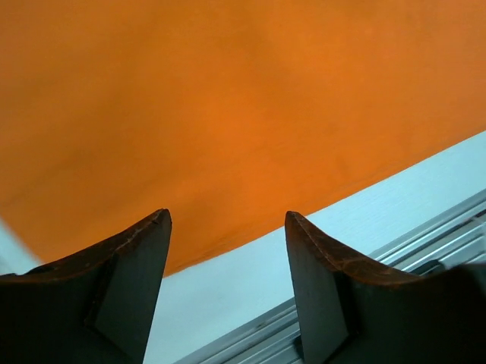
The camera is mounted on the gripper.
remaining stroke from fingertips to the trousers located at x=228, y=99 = 10.5 cm
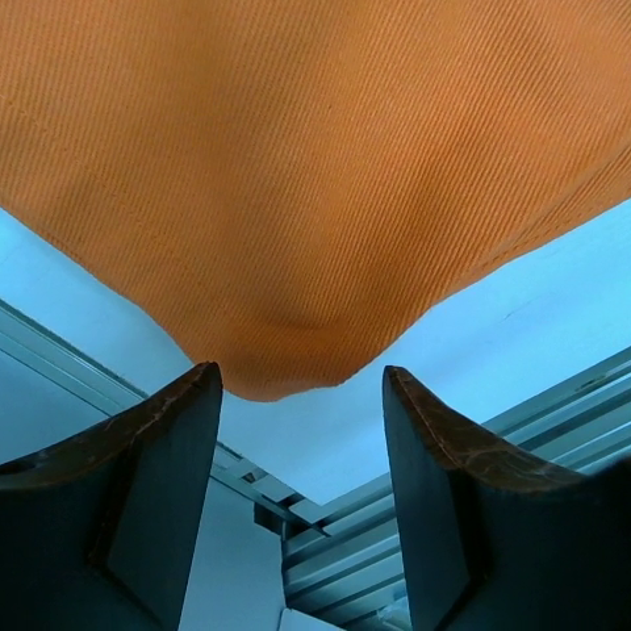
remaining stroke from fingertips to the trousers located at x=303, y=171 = 3.9 cm
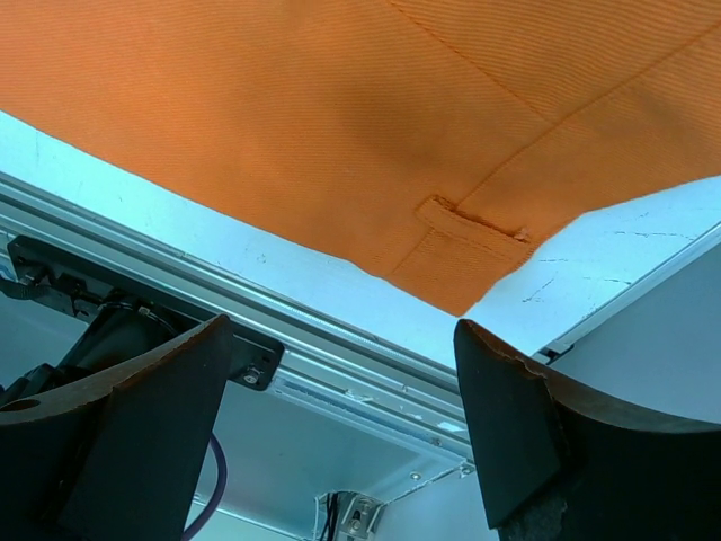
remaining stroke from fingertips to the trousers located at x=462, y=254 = 5.1 cm
